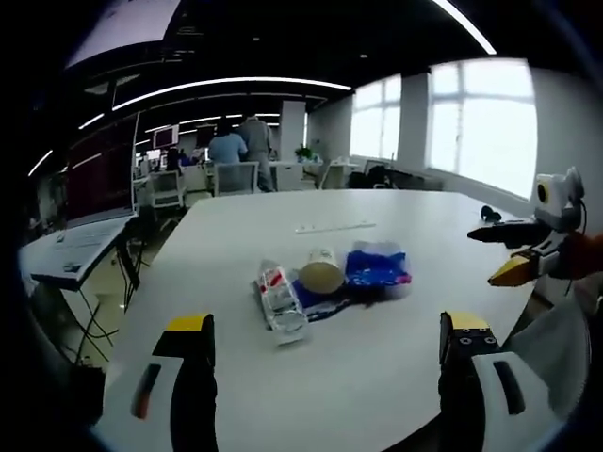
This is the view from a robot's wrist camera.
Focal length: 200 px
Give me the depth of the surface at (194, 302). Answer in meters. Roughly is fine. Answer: Maybe 0.31m.
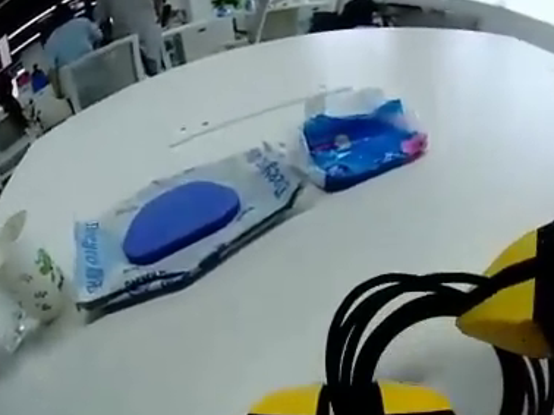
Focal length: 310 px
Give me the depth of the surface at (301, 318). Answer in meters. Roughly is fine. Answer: Maybe 0.18m.
